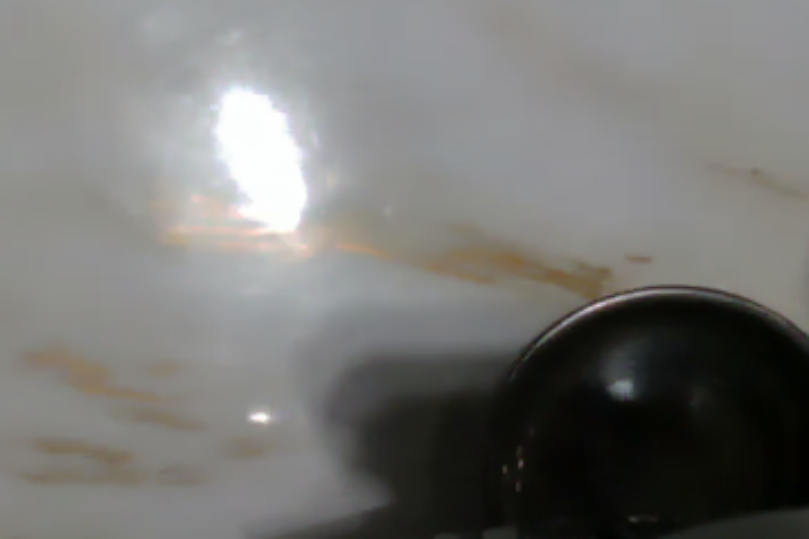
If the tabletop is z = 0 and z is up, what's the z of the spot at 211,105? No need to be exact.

Around 0 centimeters.

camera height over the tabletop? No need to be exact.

Around 22 centimeters.

